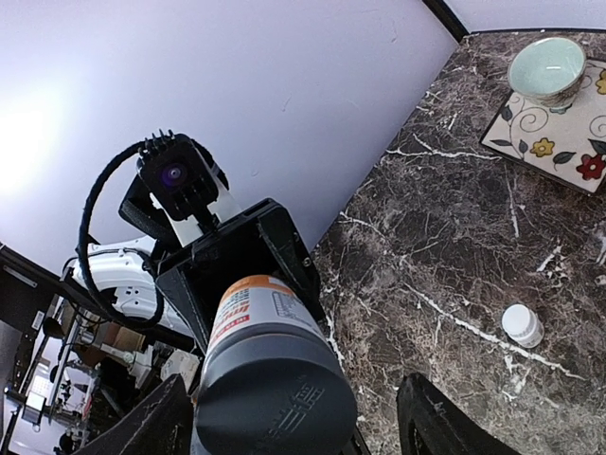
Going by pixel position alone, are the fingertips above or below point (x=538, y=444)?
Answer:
Above
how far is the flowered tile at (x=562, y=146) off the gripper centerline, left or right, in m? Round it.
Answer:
0.34 right
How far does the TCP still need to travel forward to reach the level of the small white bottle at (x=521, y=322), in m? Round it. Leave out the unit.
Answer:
0.11
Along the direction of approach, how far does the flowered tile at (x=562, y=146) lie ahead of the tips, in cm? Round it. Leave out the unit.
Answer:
25
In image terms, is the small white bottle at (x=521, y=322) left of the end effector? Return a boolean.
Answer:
False
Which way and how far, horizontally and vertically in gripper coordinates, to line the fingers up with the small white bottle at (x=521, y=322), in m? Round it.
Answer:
0.20 right, 0.09 down
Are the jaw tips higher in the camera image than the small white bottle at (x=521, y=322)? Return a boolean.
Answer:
False
